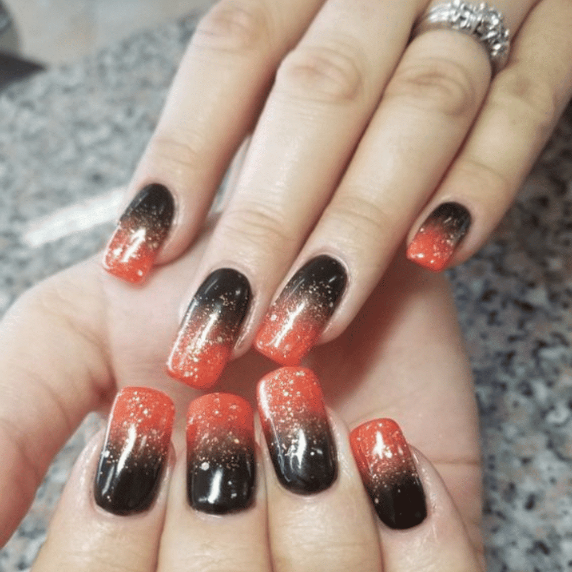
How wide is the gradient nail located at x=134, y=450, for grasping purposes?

1.0 cm.

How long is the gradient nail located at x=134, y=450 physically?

1.9 cm.

